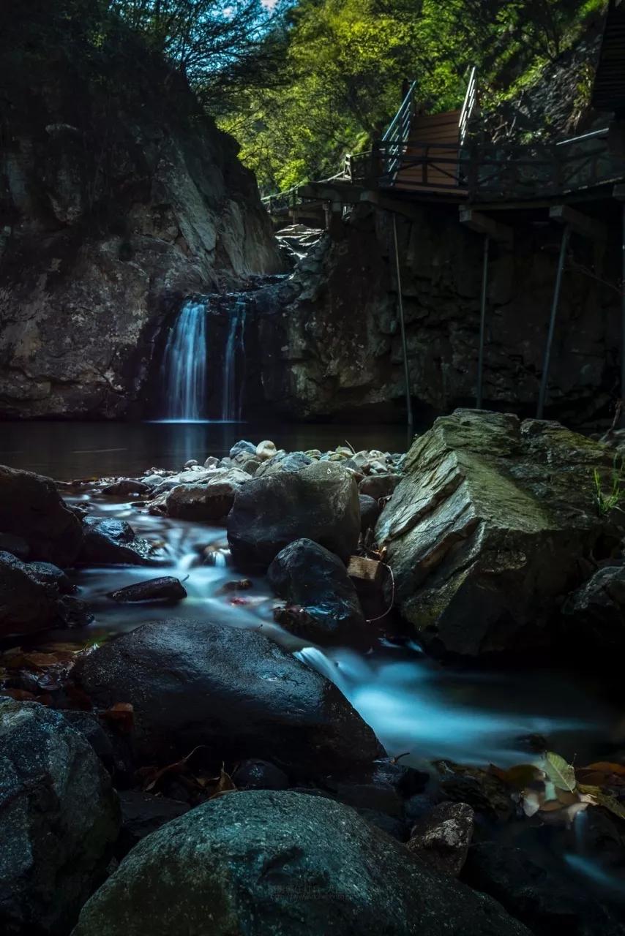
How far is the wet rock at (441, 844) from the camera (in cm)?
222.7
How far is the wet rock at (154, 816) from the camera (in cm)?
227.3
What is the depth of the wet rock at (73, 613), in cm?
421.9
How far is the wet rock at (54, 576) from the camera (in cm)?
449.2
